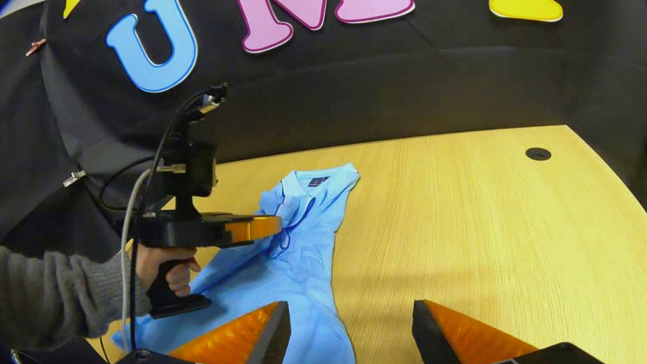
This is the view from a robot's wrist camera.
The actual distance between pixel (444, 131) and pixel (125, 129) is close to 96 centimetres.
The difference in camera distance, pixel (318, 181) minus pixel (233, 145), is -16 centimetres.
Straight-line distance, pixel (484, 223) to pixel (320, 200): 30 centimetres.
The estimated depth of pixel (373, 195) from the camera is 47 centimetres.
